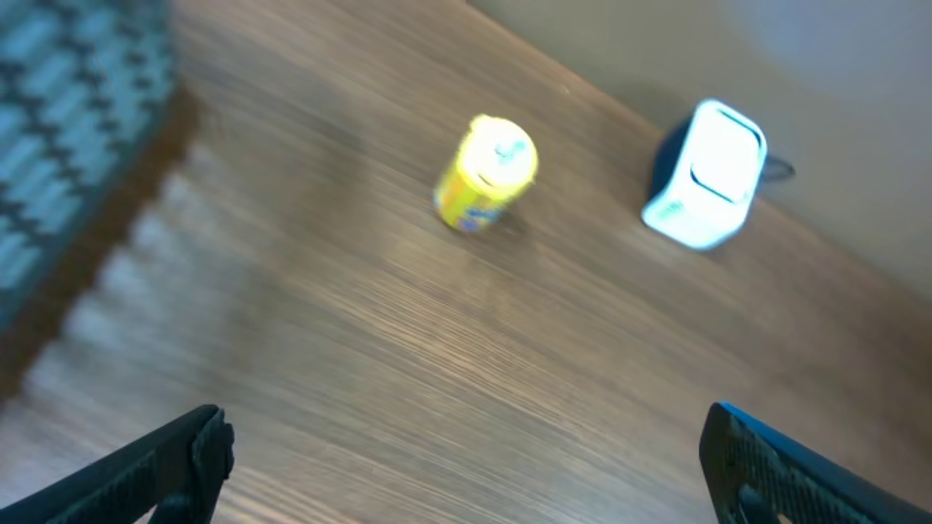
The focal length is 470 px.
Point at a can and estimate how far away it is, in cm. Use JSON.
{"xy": [490, 173], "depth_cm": 34.0}
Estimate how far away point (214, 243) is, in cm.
34.6
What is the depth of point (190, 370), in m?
0.313
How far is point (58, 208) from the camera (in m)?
0.268
